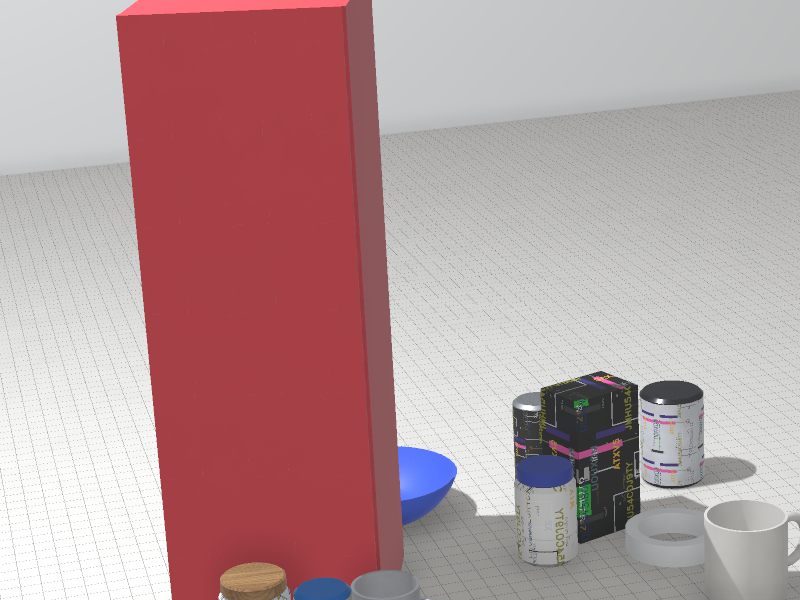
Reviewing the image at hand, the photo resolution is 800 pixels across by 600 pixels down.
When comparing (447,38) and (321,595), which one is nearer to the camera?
(321,595)

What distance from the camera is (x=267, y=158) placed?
5.977ft

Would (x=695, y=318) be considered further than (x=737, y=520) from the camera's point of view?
Yes

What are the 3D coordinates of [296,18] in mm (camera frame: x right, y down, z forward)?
(-92, -251, 1781)

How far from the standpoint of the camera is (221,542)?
6.365 feet

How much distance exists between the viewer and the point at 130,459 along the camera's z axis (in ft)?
8.211

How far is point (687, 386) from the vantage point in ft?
7.631

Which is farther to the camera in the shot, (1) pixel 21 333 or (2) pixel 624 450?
(1) pixel 21 333

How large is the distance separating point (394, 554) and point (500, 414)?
53.7 centimetres

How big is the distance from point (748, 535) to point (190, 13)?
2.468ft

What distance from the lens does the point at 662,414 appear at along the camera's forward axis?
2291 mm

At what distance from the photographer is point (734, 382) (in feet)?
8.703

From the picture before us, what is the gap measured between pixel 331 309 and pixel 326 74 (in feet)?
0.726

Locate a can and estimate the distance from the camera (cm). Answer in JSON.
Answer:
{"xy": [672, 434], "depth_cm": 229.5}

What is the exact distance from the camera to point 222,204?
183.8 centimetres

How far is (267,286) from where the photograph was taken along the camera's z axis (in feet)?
6.097

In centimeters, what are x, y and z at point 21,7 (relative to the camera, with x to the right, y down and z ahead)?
(-75.4, -58.3, 398.2)

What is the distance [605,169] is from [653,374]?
1188 millimetres
